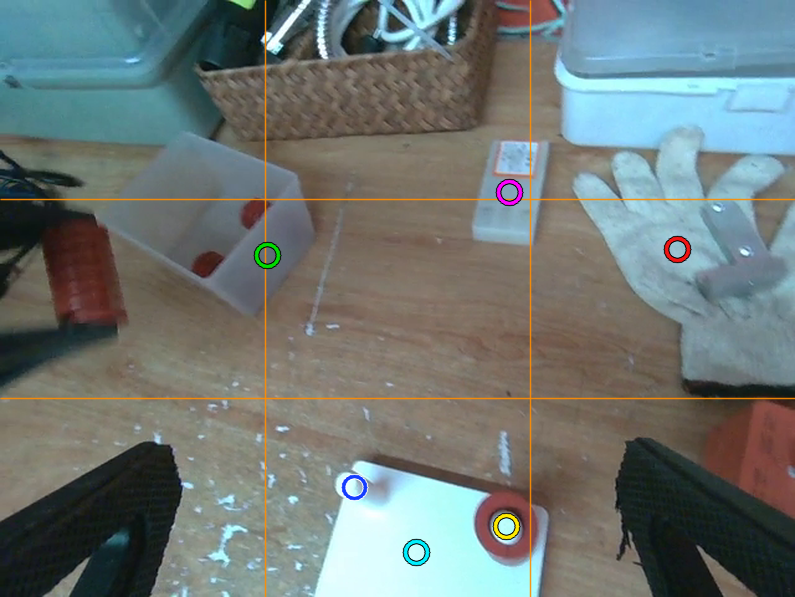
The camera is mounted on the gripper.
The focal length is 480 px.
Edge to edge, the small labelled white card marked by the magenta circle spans 4.9 cm.
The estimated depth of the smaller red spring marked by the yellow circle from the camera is 22.0 cm.
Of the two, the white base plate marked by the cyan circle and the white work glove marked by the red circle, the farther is the white work glove.
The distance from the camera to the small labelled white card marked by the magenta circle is 38.4 cm.
